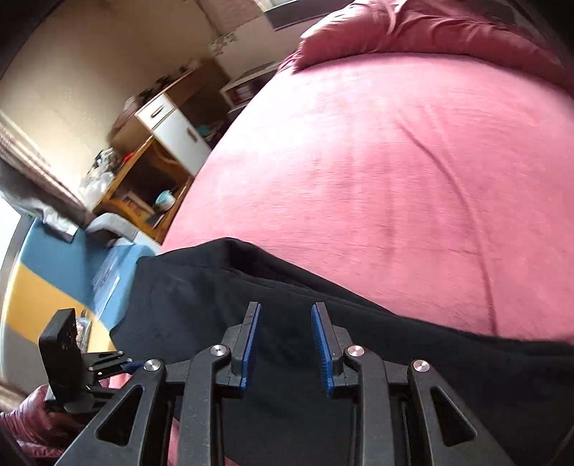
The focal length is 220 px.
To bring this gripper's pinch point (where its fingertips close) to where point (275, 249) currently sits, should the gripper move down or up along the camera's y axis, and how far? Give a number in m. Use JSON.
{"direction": "up", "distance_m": 0.037}

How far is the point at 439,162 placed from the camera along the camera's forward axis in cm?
21.5

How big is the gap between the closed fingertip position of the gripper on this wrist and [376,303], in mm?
93

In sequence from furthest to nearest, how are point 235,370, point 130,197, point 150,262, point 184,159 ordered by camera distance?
point 184,159
point 130,197
point 150,262
point 235,370

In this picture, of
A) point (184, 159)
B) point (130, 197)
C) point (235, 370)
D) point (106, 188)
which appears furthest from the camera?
point (184, 159)

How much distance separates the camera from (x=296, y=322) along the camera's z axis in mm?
196

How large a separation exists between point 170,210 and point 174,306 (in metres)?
1.04

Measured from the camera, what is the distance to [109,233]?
101.1cm

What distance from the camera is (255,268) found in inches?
9.57

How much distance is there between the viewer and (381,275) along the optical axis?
0.19 metres

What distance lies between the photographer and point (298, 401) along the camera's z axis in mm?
162

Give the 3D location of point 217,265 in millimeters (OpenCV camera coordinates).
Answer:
(-80, 18, 253)

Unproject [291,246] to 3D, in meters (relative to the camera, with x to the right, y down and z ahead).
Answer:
(0.007, -0.004, 0.252)

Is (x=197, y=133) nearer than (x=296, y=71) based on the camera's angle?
No

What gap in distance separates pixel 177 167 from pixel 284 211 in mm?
1184

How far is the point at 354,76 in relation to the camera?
1.461ft

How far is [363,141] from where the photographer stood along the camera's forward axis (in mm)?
290

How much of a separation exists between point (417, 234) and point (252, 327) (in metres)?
0.18

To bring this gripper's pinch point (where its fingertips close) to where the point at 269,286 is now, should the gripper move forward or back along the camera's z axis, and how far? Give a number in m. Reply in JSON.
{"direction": "forward", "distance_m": 0.087}

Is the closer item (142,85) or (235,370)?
(235,370)

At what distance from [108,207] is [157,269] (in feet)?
2.71

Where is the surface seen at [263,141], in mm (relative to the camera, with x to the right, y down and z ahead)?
(-45, -226, 419)

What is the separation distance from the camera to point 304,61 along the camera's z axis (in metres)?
0.62

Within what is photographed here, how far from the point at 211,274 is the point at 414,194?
25.4 cm

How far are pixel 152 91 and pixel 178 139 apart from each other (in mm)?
667

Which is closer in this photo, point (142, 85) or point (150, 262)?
point (150, 262)

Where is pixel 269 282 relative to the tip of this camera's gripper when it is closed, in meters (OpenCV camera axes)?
(-0.016, -0.004, 0.089)
